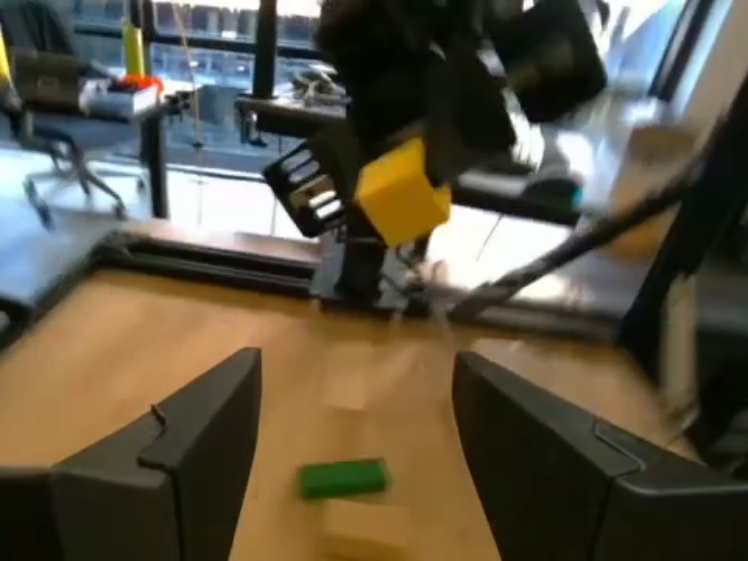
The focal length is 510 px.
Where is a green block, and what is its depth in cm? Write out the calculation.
Location: (342, 477)
Endpoints: (299, 483), (384, 475)
Size in pixels = sqrt((384 - 299)**2 + (483 - 475)**2) = 85 px
Physical size ~ 7.3 cm
Depth = focal length * physical size / size in pixels = 510 * 7.3 / 85 = 43.8 cm
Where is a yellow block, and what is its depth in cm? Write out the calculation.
Location: (407, 208)
Endpoints: (366, 216), (427, 181)
Size in pixels = sqrt((427 - 366)**2 + (216 - 181)**2) = 70 px
Physical size ~ 3.6 cm
Depth = focal length * physical size / size in pixels = 510 * 3.6 / 70 = 26.2 cm
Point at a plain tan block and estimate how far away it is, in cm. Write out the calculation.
Location: (365, 529)
Endpoints: (323, 530), (407, 530)
Size in pixels = 407 - 323 = 84 px
Physical size ~ 6.3 cm
Depth = focal length * physical size / size in pixels = 510 * 6.3 / 84 = 38.2 cm
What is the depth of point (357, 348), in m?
0.610
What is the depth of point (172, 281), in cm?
70.3
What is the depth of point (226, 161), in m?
3.342
